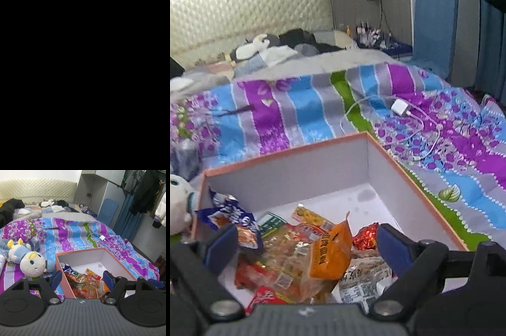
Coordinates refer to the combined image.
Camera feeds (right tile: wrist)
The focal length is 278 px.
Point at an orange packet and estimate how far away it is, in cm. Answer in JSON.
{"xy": [331, 256], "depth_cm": 29.8}
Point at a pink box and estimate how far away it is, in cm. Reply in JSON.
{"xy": [288, 154], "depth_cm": 48.9}
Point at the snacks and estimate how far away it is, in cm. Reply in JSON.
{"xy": [299, 251], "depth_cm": 39.1}
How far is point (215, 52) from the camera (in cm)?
178.8
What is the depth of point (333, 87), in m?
0.799
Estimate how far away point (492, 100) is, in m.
0.680
